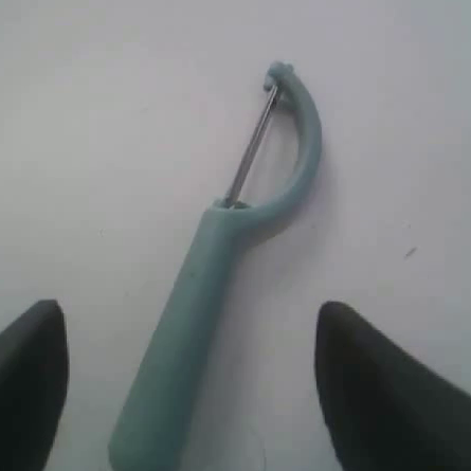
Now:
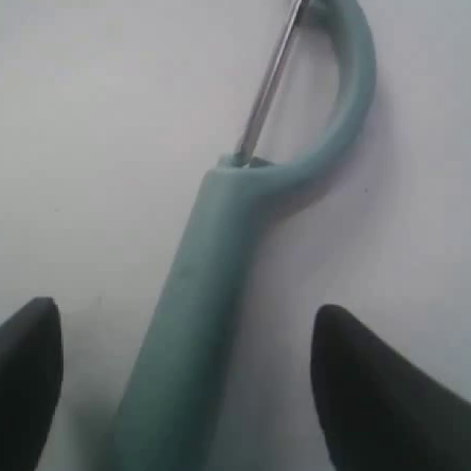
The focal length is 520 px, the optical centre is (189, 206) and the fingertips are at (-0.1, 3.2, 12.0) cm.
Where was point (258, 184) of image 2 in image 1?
[240, 221]
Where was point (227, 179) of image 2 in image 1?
[219, 216]
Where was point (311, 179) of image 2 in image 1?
[276, 218]
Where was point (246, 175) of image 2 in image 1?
[232, 214]
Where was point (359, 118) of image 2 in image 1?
[310, 177]
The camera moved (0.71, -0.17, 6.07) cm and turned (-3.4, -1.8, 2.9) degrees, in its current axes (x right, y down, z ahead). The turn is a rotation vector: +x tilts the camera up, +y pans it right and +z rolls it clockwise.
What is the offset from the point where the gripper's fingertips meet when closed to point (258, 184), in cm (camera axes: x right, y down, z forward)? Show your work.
Same point in image 1: (240, 221)
Lens distortion: small
With the camera's turn undone = (240, 221) rotated by (3.4, 1.8, -2.9) degrees = (256, 187)
Parallax in y = 187 - 184 = 3 px, too small to triangulate
Depth ≈ 13.1 cm
Right of the camera = (x - centre x) × depth / focal length = (258 - 189) × 13.1 / 520 = 1.7 cm
Down from the camera = (y - centre y) × depth / focal length = (184 - 206) × 13.1 / 520 = -0.6 cm
Offset = (right, down, depth) - fingertips = (1.7, -0.6, 13.1) - (-0.1, 3.2, 12.0) = (1.8, -3.8, 1.1) cm
Between the fingers? no
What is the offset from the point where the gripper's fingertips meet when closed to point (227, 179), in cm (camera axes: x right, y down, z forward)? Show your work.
Same point in image 1: (219, 216)
Lens distortion: small
With the camera's turn undone = (219, 216) rotated by (3.4, 1.8, -2.9) degrees = (235, 183)
Parallax in x = 235 - 227 = 8 px, too small to triangulate
Depth ≈ 13.1 cm
Right of the camera = (x - centre x) × depth / focal length = (227 - 189) × 13.1 / 520 = 1.0 cm
Down from the camera = (y - centre y) × depth / focal length = (179 - 206) × 13.1 / 520 = -0.7 cm
Offset = (right, down, depth) - fingertips = (1.0, -0.7, 13.1) - (-0.1, 3.2, 12.0) = (1.1, -3.9, 1.1) cm
Between the fingers? no
